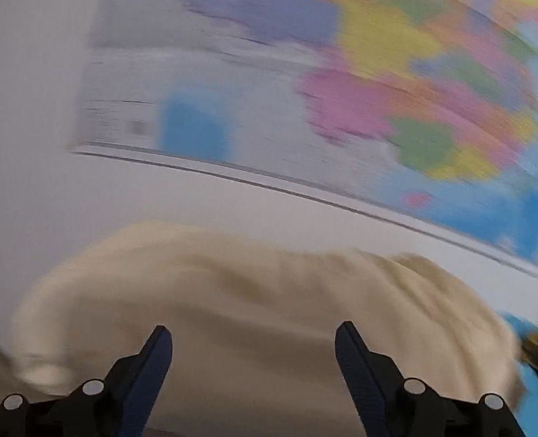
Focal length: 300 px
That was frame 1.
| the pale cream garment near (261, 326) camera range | 22 cm |
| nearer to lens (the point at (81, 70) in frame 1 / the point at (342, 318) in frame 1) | the point at (342, 318) in frame 1 |
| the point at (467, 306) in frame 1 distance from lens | 25 cm |
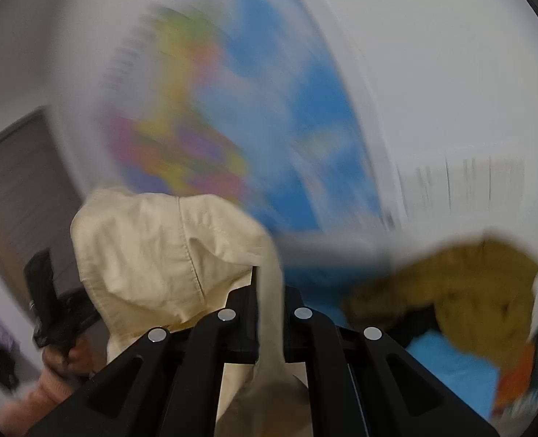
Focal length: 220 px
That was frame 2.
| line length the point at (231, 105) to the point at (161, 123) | 22 cm |
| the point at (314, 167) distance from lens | 37 cm |
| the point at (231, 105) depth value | 37 cm |
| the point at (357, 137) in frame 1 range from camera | 35 cm |
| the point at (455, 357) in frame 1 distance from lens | 20 cm |
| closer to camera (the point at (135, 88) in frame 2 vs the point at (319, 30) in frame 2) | the point at (319, 30) in frame 2 |
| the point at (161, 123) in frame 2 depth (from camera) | 47 cm |
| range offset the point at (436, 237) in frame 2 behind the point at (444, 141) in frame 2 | 8 cm |
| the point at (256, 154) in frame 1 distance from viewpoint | 37 cm |
